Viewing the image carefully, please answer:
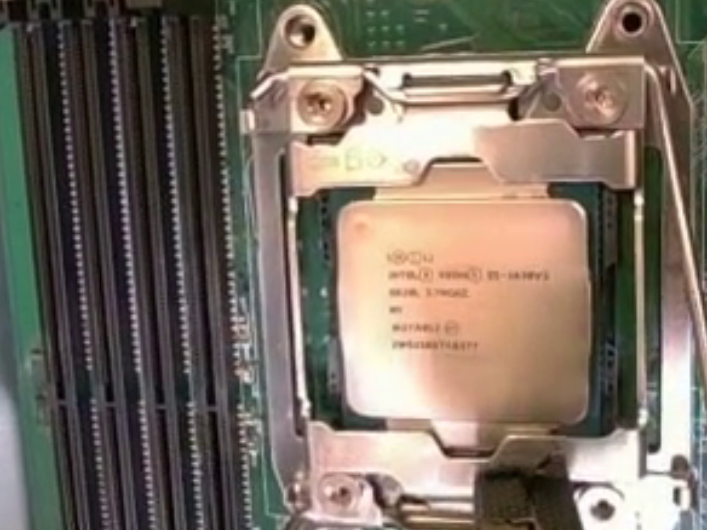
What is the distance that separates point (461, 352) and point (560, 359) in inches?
0.66

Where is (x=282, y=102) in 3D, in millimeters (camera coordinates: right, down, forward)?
(-12, -28, 166)

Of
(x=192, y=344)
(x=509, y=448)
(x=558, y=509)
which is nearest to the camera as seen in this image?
(x=558, y=509)

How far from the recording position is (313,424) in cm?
17.2

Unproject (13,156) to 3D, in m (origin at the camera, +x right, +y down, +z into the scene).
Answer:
(-0.063, -0.021, 0.184)

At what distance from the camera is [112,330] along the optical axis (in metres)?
0.184

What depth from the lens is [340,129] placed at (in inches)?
6.38

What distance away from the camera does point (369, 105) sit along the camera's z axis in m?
0.163

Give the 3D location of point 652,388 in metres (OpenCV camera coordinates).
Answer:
(0.051, 0.021, 0.159)

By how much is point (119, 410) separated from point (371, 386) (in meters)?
0.051

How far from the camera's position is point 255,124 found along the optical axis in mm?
168

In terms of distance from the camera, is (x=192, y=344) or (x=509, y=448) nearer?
(x=509, y=448)

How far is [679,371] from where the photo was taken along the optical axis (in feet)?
0.519

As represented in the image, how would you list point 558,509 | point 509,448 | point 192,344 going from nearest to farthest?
point 558,509, point 509,448, point 192,344

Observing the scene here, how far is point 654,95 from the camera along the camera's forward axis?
0.490ft

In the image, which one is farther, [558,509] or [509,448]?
[509,448]

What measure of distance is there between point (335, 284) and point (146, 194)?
0.129 ft

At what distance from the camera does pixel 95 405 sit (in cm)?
19.2

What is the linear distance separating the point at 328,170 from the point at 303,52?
21mm

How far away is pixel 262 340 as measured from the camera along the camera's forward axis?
18.0cm

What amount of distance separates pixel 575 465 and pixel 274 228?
0.067 meters

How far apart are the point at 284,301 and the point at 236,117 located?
34 millimetres
